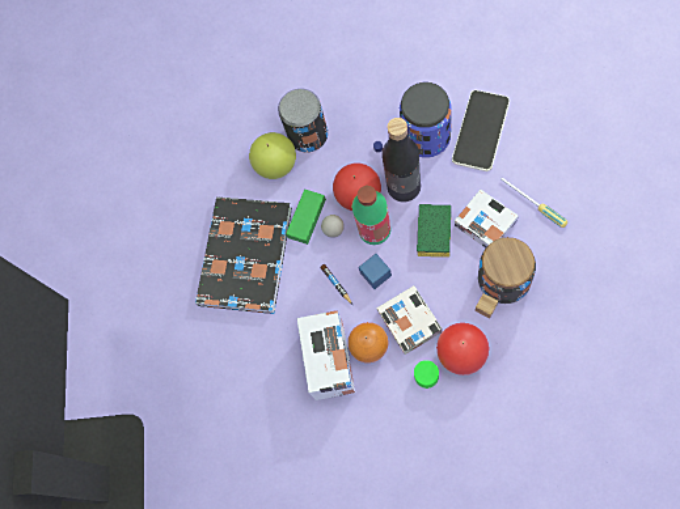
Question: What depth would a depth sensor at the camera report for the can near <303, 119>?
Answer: Approximately 4.7 ft

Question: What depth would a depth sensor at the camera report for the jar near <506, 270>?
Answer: Approximately 4.3 ft

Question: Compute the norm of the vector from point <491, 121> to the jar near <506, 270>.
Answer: Approximately 1.1 ft

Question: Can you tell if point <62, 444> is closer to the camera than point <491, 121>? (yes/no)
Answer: Yes

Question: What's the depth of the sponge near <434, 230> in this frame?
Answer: Approximately 4.6 ft

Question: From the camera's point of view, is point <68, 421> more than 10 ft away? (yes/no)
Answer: No

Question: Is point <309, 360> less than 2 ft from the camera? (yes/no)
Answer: No

